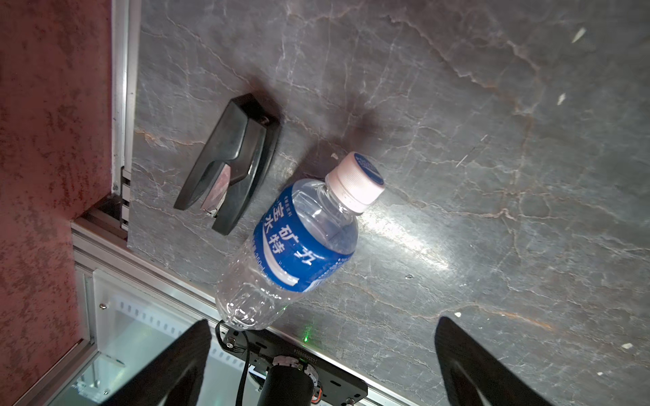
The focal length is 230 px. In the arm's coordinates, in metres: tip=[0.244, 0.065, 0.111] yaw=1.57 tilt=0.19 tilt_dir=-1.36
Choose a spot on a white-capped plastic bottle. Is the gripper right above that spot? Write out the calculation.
White-capped plastic bottle: at (301, 243)
Spot straight below the gripper: (336, 252)
Gap right in the picture ≈ -0.020 m
Gap up in the picture ≈ 0.007 m
Picture right, in the arm's axes = (cos(yaw), sin(yaw)) = (cos(1.57), sin(1.57)) = (0.001, 1.000)
Picture up, in the arm's axes = (-sin(yaw), cos(yaw)) = (-1.000, 0.001)
Move = gap right × picture right + gap up × picture up = -0.020 × (0.001, 1.000) + 0.007 × (-1.000, 0.001) = (-0.007, -0.020) m
New position = tip + move = (0.244, 0.065) + (-0.007, -0.020) = (0.237, 0.045) m
Length of the move = √((-0.007)² + (-0.020)²) = 0.021 m
Lined up (within 0.02 m)? 0.021 ≥ 0.02, so no
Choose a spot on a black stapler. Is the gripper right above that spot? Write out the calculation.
Black stapler: at (233, 161)
Spot straight below the gripper: (336, 252)
Gap right in the picture ≈ -0.076 m
Gap up in the picture ≈ 0.037 m
Picture right, in the arm's axes = (cos(yaw), sin(yaw)) = (cos(1.57), sin(1.57)) = (0.001, 1.000)
Picture up, in the arm's axes = (-sin(yaw), cos(yaw)) = (-1.000, 0.001)
Move = gap right × picture right + gap up × picture up = -0.076 × (0.001, 1.000) + 0.037 × (-1.000, 0.001) = (-0.037, -0.076) m
New position = tip + move = (0.244, 0.065) + (-0.037, -0.076) = (0.207, -0.011) m
Length of the move = √((-0.037)² + (-0.076)²) = 0.085 m
Lined up (within 0.02 m)? 0.085 ≥ 0.02, so no
